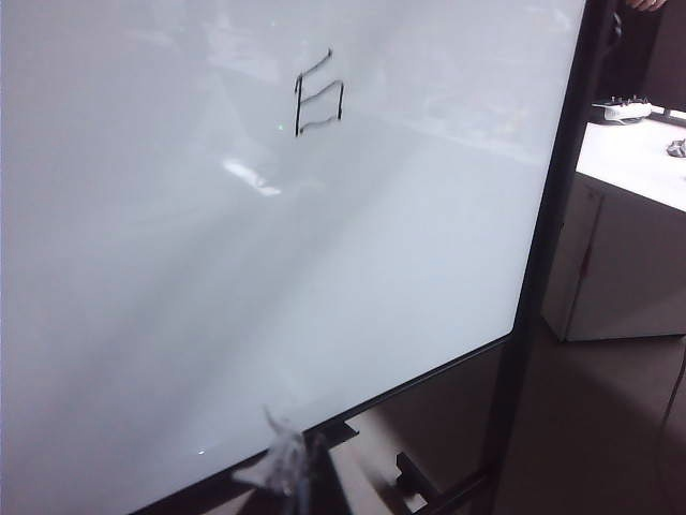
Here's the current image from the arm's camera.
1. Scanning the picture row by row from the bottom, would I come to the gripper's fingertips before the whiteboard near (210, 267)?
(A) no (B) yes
(B)
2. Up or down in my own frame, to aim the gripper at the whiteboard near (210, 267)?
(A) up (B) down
(B)
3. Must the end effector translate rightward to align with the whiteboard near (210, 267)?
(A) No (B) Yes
(A)
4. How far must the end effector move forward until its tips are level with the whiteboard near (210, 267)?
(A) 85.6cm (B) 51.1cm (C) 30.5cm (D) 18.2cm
(C)
